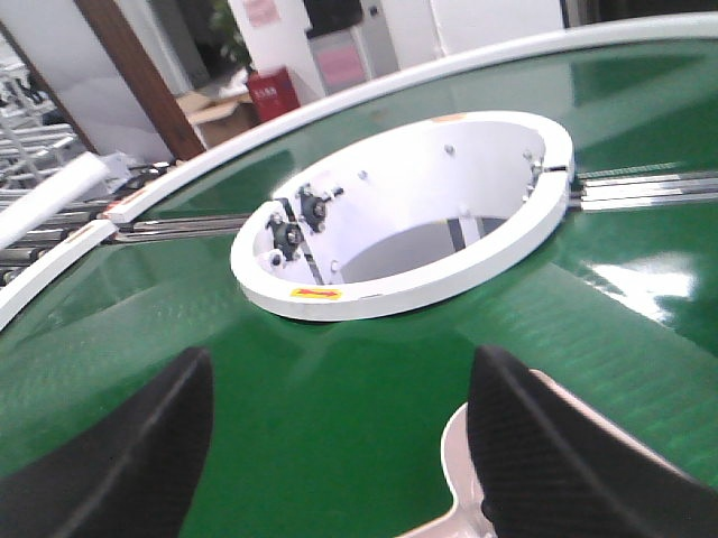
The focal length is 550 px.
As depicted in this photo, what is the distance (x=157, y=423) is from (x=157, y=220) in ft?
4.300

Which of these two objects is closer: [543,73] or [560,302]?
[560,302]

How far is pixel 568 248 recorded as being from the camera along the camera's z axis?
0.708 m

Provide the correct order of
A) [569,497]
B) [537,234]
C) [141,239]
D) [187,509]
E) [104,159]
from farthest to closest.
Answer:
[104,159]
[141,239]
[537,234]
[187,509]
[569,497]

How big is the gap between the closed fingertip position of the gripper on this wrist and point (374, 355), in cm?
53.8

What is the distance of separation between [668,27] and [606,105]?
0.343 meters

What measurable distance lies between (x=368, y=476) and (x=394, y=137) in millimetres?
820

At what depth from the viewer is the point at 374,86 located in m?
1.655

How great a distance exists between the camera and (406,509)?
46.9 cm

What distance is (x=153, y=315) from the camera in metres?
0.914

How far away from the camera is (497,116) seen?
1077mm

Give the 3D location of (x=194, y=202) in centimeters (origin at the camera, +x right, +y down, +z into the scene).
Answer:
(-35.9, -10.3, 135.7)

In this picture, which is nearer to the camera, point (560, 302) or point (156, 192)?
point (560, 302)

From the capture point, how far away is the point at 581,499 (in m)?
0.068

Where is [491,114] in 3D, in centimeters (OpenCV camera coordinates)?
(29.7, -25.6, 109.7)

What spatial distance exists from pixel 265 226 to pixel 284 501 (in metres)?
0.568

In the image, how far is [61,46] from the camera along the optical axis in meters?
1.799

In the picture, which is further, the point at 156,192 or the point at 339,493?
the point at 156,192

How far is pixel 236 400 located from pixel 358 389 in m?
0.154

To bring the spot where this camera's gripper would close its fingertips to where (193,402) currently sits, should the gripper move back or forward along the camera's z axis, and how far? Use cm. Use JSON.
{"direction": "back", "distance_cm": 2.2}

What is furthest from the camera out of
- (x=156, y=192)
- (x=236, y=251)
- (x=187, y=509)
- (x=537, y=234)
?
(x=156, y=192)

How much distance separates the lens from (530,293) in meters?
0.655

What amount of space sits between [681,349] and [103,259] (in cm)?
108.4

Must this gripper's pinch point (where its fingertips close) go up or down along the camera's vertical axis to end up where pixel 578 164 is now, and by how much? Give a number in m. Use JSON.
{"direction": "up", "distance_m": 0.160}

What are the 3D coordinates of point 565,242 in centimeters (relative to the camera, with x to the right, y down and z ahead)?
(29.0, -0.2, 71.9)

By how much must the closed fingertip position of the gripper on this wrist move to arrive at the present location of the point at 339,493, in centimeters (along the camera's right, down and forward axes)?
(-0.2, 19.5, 38.2)

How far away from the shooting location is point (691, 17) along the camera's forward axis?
1.209 metres
